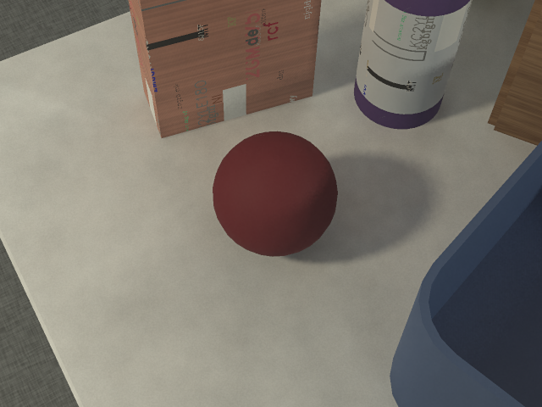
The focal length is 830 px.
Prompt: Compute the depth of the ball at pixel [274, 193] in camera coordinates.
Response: The depth is 412 millimetres.

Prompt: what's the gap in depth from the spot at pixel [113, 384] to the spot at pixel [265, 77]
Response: Close to 69 millimetres.

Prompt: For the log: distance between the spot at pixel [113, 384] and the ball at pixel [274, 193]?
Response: I'd say 127 millimetres.

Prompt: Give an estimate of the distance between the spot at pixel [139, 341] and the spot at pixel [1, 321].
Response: Looks like 900 millimetres.

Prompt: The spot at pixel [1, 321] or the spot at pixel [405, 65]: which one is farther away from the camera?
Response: The spot at pixel [1, 321] is farther.

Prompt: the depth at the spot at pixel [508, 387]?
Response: The depth is 423 millimetres.

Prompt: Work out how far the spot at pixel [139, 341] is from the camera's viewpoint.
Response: Depth: 436 millimetres.

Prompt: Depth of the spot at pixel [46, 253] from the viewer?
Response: Depth: 462 millimetres.

